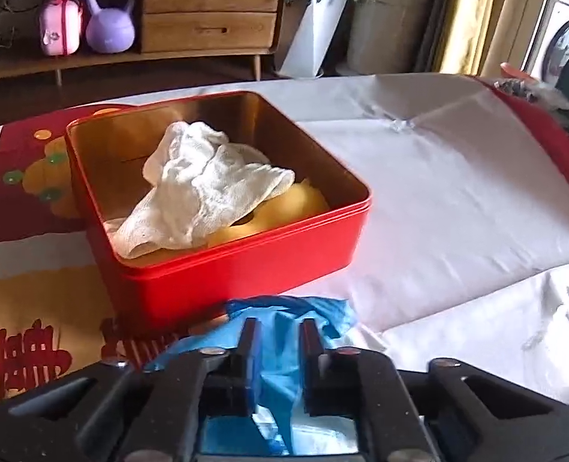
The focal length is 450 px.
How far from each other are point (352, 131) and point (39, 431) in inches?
18.90

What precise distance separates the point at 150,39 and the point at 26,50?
503mm

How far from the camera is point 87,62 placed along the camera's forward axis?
4.523 ft

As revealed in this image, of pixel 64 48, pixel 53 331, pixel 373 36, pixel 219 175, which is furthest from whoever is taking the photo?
pixel 373 36

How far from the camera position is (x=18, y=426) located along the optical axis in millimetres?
63

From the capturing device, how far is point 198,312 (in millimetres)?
271

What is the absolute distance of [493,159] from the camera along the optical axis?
0.491 meters

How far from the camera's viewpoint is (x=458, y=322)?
0.999ft

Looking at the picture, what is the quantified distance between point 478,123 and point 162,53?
1270 mm

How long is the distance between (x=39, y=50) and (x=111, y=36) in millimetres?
320

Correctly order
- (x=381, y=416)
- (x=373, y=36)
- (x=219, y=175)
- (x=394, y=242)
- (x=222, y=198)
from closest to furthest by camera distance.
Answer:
(x=381, y=416) < (x=222, y=198) < (x=219, y=175) < (x=394, y=242) < (x=373, y=36)

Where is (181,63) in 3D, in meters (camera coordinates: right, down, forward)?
(-0.425, -0.696, 1.741)

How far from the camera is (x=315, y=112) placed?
1.731ft

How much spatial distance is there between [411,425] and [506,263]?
0.350 m

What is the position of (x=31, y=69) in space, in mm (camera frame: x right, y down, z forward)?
(-886, -562, 1321)

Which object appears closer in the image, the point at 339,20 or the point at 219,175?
the point at 219,175

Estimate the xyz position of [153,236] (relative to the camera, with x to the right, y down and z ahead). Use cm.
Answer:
(-8.6, 0.4, 28.8)

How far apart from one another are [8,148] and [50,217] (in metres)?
0.133

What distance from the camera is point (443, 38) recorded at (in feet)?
5.086

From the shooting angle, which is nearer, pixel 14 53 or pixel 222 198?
pixel 222 198

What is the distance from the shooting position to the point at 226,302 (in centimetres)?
27.1

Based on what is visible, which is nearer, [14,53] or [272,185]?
[272,185]

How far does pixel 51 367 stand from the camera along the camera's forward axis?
233 millimetres
